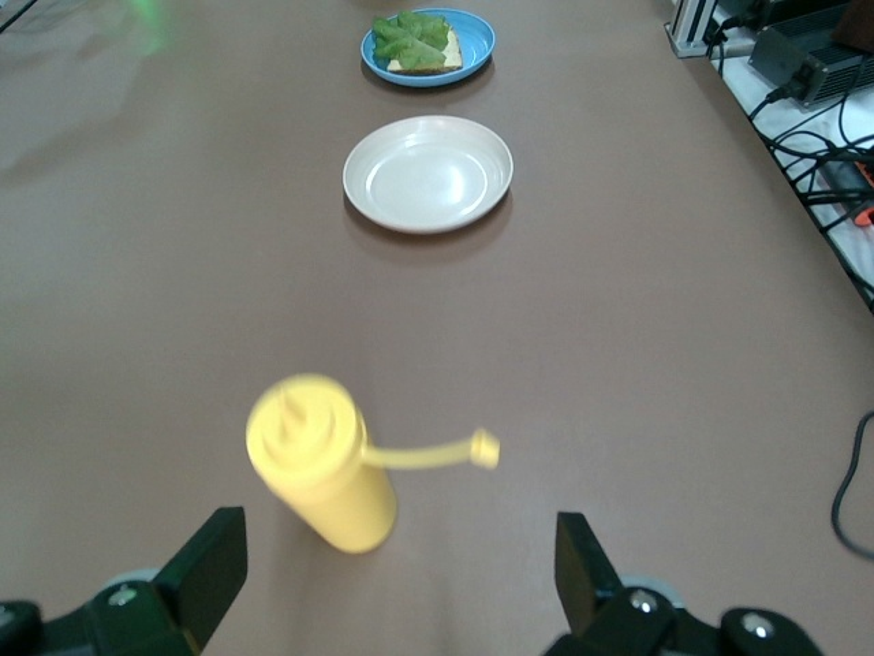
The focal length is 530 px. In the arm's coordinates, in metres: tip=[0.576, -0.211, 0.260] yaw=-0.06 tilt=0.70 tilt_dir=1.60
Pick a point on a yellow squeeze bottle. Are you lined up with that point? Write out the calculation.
Yellow squeeze bottle: pixel (314, 454)
Where the gripper would land if lowered vertically: (452, 610)
Offset right in the image ≈ -0.063 m
Offset up in the image ≈ 0.060 m
Image right, in the arm's axes = (cos(yaw), sin(yaw)) = (cos(-0.06), sin(-0.06)) = (0.998, -0.060)
Image up, in the arm's axes = (-sin(yaw), cos(yaw)) = (0.060, 0.998)
Move = offset right × image right + offset up × image up = -0.063 × (0.998, -0.060) + 0.060 × (0.060, 0.998) = (-0.059, 0.064) m
Target = tip + move = (0.576, -0.211) + (-0.059, 0.064) = (0.517, -0.147) m
Length of the move = √((-0.059)² + 0.064²) = 0.087 m
Lined up (within 0.02 m)? 0.087 ≥ 0.02, so no
